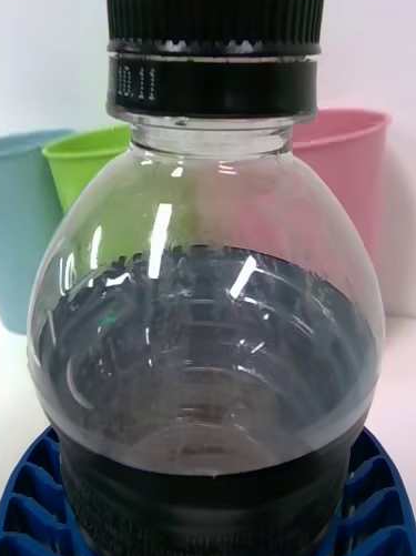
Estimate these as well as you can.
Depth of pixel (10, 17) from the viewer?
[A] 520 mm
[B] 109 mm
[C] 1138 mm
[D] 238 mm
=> [A]
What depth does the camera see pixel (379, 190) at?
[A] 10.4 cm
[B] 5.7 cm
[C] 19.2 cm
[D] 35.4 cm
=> [D]
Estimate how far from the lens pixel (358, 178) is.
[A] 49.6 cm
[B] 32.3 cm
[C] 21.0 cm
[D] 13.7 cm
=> [B]
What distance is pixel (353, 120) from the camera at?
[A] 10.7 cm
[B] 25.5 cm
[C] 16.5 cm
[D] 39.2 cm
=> [D]
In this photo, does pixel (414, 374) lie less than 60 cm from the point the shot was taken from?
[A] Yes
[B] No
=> [A]
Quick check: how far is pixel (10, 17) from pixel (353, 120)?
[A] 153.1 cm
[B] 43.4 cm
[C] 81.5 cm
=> [B]
